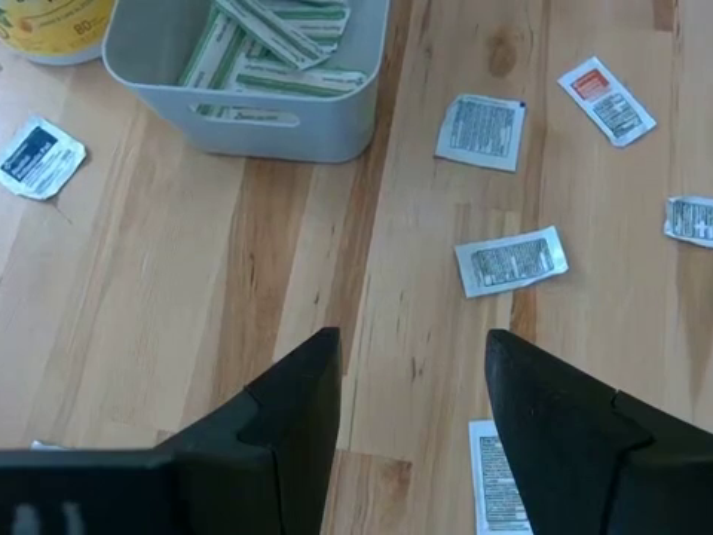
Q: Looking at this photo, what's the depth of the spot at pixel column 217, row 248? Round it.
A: Around 0.30 m
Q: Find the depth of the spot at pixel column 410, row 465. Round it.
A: Around 0.26 m
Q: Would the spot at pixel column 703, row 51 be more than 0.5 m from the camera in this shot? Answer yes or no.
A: No
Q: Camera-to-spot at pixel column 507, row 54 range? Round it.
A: Around 0.32 m
